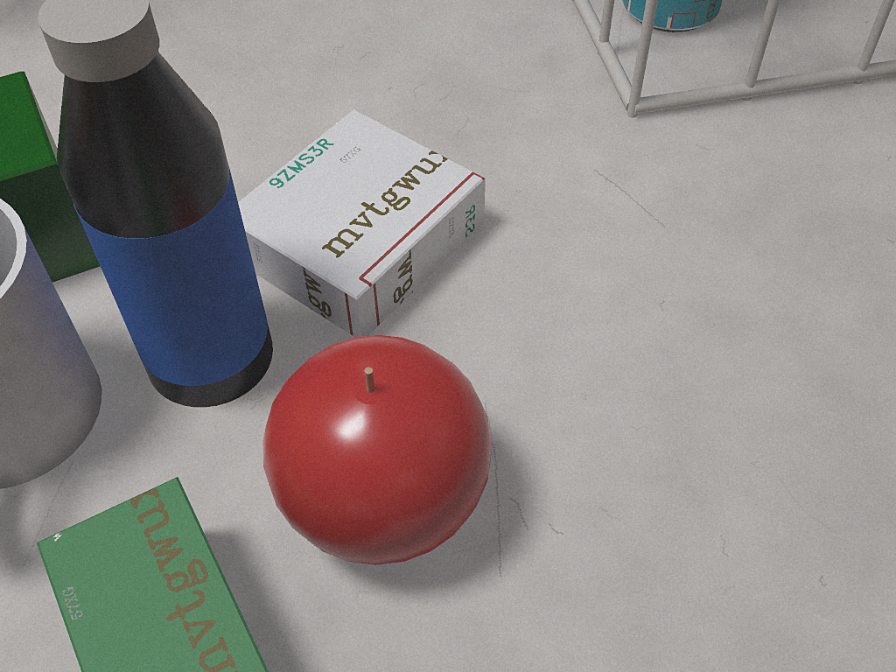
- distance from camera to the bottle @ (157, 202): 302 millimeters
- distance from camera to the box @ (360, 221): 409 millimeters
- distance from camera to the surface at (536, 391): 392 millimeters
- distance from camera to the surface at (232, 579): 345 millimeters
